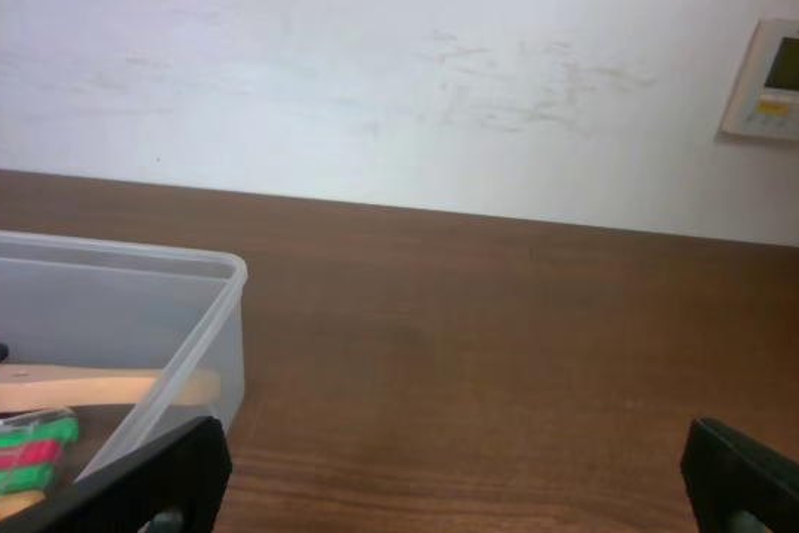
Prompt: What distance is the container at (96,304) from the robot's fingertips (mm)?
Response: 300

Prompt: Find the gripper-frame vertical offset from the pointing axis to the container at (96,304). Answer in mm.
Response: 74 down

